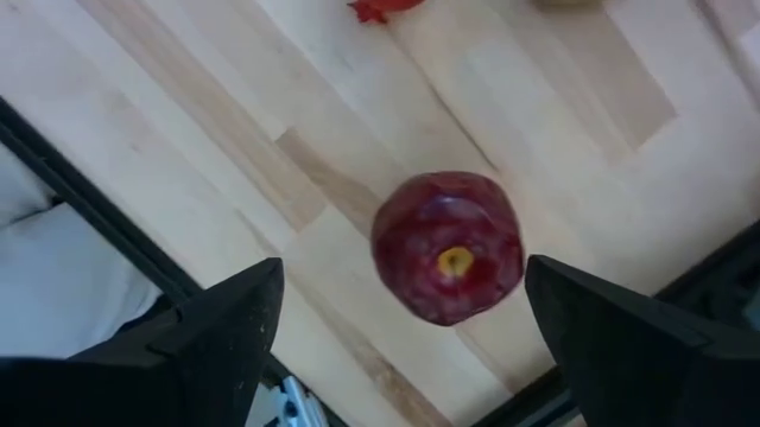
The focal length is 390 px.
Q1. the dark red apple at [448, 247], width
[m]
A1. 0.061

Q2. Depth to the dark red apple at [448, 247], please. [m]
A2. 0.149

